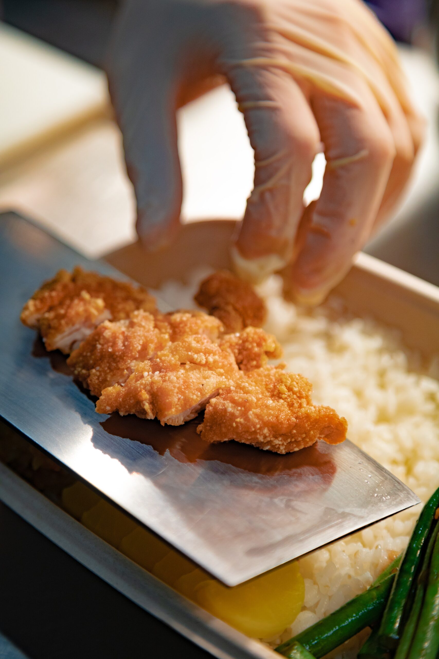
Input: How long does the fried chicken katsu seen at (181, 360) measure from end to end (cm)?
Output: I make the fried chicken katsu seen at (181, 360) about 13.7 centimeters.
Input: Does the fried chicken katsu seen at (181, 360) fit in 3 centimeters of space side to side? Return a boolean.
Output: false
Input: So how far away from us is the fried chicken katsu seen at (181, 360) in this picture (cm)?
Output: Somewhere near 30.8 centimeters.
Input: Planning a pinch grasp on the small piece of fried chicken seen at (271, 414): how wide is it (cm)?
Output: I'd estimate 3.1 centimeters.
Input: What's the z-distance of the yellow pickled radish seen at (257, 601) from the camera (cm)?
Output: Roughly 29.1 centimeters from the viewpoint.
